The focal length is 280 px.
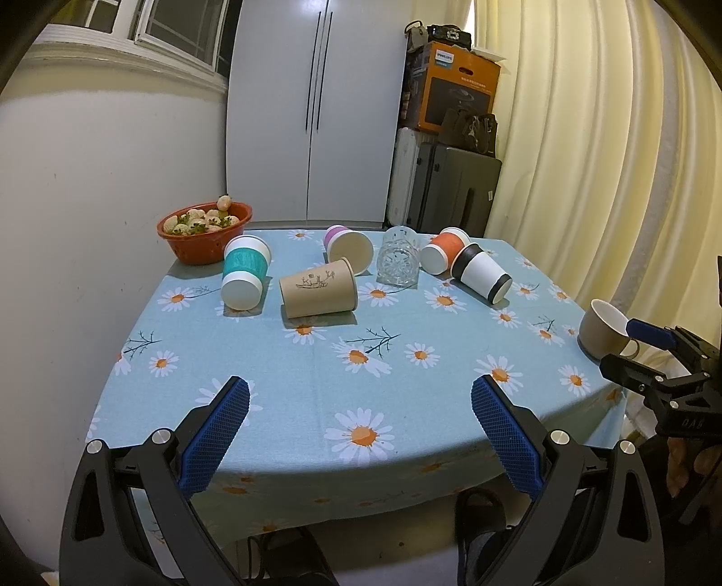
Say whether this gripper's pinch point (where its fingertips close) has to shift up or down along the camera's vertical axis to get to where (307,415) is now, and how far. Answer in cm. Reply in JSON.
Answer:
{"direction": "down", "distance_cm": 7.2}

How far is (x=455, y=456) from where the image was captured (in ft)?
0.784

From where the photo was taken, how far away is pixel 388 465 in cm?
21.3

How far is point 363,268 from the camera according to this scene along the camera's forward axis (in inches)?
18.01

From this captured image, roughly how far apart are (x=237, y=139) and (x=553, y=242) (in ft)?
5.668

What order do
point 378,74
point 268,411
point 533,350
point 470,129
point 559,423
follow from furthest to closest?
point 378,74 > point 470,129 > point 533,350 > point 559,423 > point 268,411

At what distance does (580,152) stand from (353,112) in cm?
121.9

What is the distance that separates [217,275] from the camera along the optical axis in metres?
0.416

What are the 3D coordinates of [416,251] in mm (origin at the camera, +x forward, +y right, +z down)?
(438, 87, -80)

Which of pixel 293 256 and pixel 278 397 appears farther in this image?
pixel 293 256

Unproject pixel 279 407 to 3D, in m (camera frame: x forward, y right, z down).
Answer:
(0.244, -0.079, 0.101)

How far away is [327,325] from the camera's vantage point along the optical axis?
0.351 metres

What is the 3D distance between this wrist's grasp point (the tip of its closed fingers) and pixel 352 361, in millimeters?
178

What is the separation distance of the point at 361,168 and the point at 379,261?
4.465 ft

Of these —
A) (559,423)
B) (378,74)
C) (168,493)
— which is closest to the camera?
(168,493)

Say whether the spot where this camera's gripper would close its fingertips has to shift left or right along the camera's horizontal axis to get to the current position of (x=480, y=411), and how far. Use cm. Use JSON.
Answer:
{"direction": "right", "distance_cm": 4.8}

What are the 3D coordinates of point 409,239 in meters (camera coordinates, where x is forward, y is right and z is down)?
(0.442, 0.076, -0.102)

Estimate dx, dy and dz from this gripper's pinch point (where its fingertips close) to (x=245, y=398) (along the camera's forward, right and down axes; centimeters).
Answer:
(-2.7, -4.8, 0.5)

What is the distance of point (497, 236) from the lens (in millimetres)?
1307

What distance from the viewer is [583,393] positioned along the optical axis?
27.7 cm

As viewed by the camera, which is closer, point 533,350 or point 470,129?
point 533,350

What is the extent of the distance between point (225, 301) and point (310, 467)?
0.776 feet

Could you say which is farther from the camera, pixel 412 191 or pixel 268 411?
pixel 412 191

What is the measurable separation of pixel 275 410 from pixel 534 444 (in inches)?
9.05

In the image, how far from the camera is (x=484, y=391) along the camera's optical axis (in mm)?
97

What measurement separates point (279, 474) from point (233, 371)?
0.407ft

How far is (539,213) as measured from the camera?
3.374 feet
